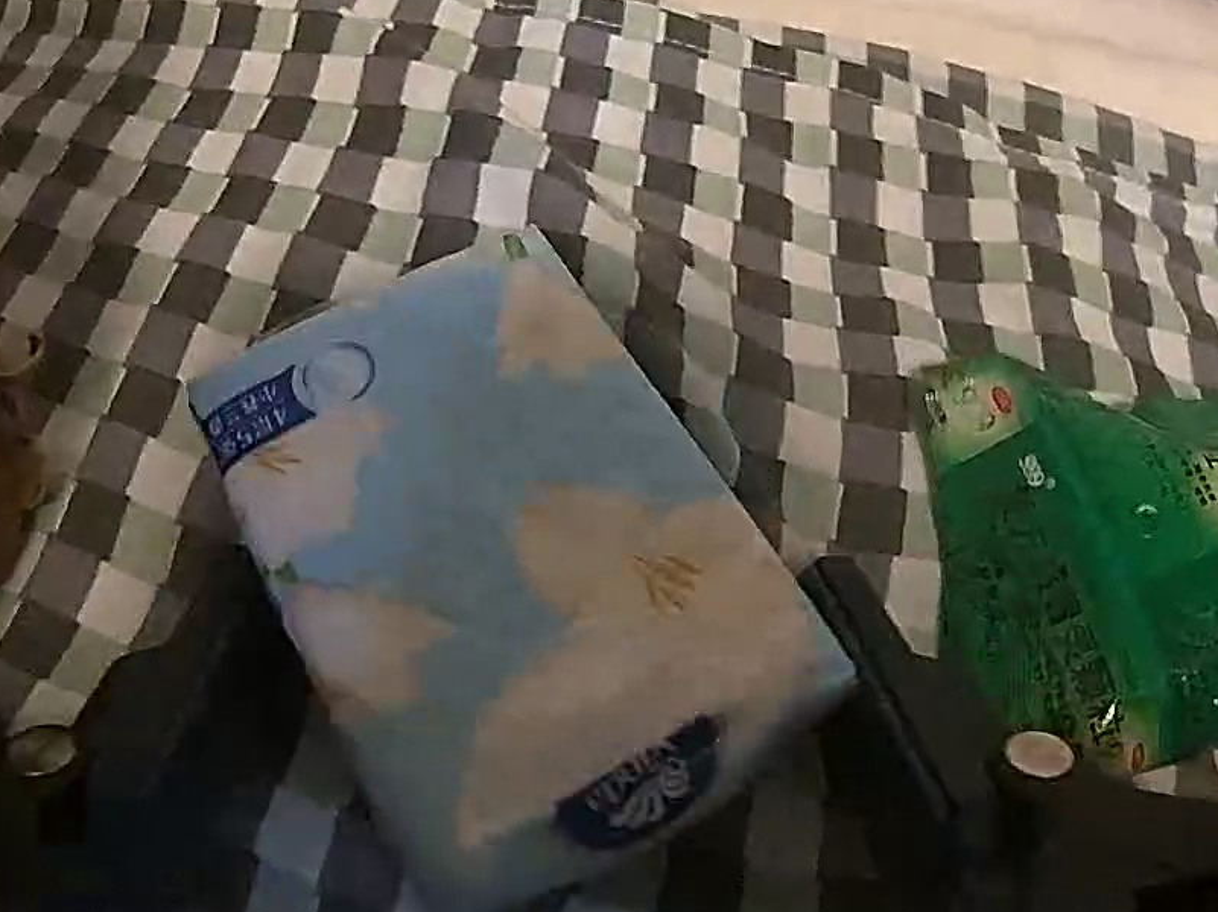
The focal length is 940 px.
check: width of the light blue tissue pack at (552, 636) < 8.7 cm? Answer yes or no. yes
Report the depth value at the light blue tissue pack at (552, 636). approx. 9.3 cm
